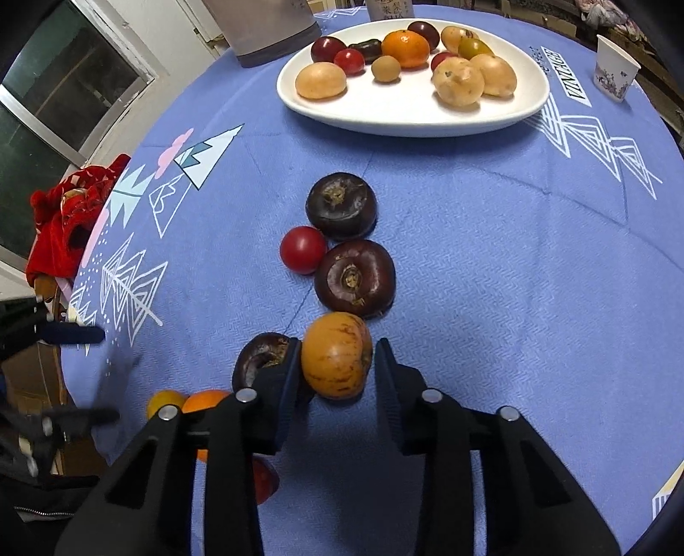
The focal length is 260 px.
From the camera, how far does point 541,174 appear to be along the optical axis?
0.433ft

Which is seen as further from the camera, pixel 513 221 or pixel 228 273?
pixel 228 273

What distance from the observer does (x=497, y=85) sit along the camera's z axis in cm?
13.6

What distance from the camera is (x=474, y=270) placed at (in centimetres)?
13.0

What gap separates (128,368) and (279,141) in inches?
10.10

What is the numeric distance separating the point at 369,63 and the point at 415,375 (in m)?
0.290

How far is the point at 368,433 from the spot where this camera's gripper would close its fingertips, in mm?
46

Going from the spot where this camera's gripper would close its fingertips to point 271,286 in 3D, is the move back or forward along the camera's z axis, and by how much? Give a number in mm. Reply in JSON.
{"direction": "forward", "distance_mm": 32}

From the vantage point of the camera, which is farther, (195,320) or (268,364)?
(195,320)

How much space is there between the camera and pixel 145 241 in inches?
8.89

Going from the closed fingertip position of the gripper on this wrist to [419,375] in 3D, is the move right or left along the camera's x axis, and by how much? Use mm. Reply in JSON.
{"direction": "right", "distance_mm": 30}

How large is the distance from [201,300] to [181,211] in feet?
0.354

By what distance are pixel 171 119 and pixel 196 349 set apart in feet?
1.353

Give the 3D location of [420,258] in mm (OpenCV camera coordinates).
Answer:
(46, -13, 141)

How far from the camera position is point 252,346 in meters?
0.134

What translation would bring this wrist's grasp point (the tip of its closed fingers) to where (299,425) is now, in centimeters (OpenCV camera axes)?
(-2.3, 4.3, 0.0)

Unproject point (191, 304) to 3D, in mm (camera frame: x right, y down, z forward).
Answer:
(-111, 17, 178)

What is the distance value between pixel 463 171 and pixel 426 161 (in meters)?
0.026

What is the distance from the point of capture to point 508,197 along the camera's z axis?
0.135m

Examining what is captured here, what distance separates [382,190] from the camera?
0.161 metres

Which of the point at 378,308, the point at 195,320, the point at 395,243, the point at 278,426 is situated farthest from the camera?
the point at 195,320

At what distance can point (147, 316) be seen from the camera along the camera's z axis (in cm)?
19.0

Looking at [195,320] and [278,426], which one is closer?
[278,426]

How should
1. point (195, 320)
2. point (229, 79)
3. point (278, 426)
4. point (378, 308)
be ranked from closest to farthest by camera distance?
1. point (278, 426)
2. point (378, 308)
3. point (195, 320)
4. point (229, 79)

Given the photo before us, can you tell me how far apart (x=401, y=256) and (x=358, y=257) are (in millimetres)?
28

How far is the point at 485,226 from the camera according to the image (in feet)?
0.442

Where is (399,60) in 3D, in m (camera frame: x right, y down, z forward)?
(0.057, -0.208, 0.177)
